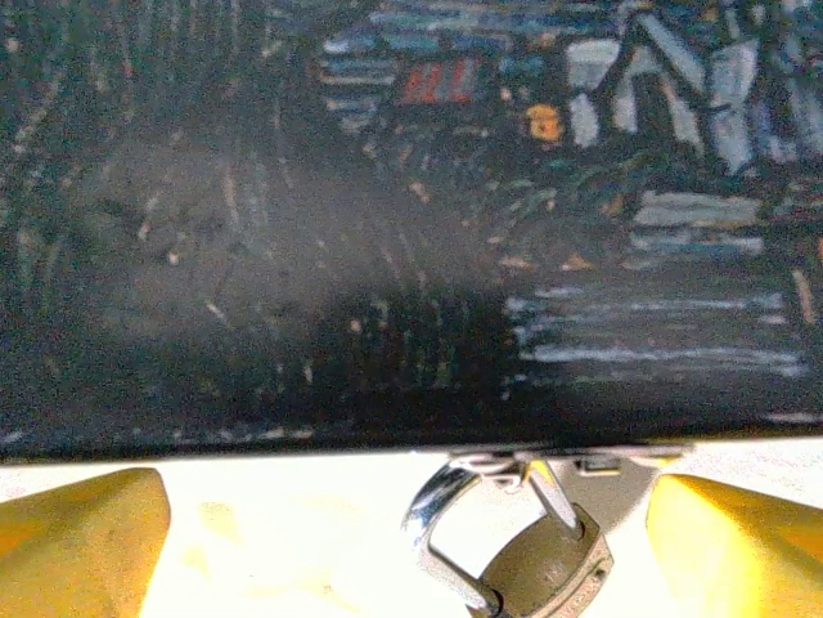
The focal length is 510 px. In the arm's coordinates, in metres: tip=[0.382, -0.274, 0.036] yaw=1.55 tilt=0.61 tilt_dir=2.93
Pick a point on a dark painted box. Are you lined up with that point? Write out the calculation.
Dark painted box: at (386, 219)
Going straight down, the gripper lands at: (401, 470)
Offset right in the image ≈ -0.010 m
Offset up in the image ≈ 0.034 m
Image right, in the arm's axes = (cos(yaw), sin(yaw)) = (cos(1.55), sin(1.55)) = (0.021, 1.000)
Image up, in the arm's axes = (-sin(yaw), cos(yaw)) = (-1.000, 0.021)
Move = offset right × image right + offset up × image up = -0.010 × (0.021, 1.000) + 0.034 × (-1.000, 0.021) = (-0.034, -0.009) m
Goal = tip + move = (0.382, -0.274) + (-0.034, -0.009) = (0.348, -0.283) m
Distance to move = √((-0.034)² + (-0.009)²) = 0.035 m
Lined up (within 0.02 m)? 0.035 ≥ 0.02, so no
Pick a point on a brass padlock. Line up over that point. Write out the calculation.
Brass padlock: at (543, 567)
Going straight down, the gripper lands at: (401, 470)
Offset right in the image ≈ 0.024 m
Offset up in the image ≈ -0.014 m
Image right, in the arm's axes = (cos(yaw), sin(yaw)) = (cos(1.55), sin(1.55)) = (0.021, 1.000)
Image up, in the arm's axes = (-sin(yaw), cos(yaw)) = (-1.000, 0.021)
Move = offset right × image right + offset up × image up = 0.024 × (0.021, 1.000) + (-0.014) × (-1.000, 0.021) = (0.015, 0.024) m
Goal = tip + move = (0.382, -0.274) + (0.015, 0.024) = (0.397, -0.250) m
Distance to move = √(0.015² + 0.024²) = 0.028 m
Lined up already (within 0.02 m)? 0.028 ≥ 0.02, so no
